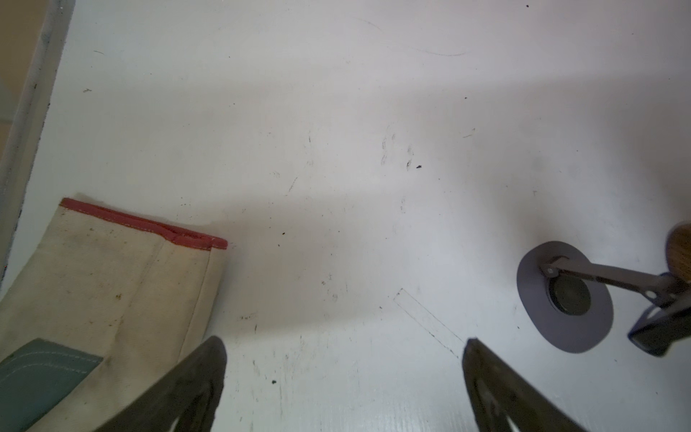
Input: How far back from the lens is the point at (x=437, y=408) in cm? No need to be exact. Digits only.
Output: 17
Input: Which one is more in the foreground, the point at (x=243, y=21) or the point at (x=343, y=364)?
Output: point at (x=343, y=364)
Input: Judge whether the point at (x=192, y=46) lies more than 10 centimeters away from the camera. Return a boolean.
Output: True
